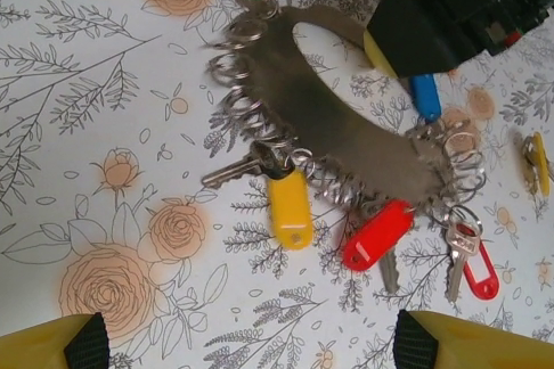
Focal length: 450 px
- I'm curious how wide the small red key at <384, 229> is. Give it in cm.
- Roughly 1.9 cm.
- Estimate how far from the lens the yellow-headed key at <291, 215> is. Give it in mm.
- Roughly 228 mm.
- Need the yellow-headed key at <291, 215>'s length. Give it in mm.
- Roughly 37 mm.
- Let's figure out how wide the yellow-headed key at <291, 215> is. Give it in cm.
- Roughly 2.1 cm.
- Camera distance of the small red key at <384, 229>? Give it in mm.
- Roughly 239 mm.
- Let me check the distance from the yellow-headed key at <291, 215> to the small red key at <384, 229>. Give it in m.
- Roughly 0.054 m.
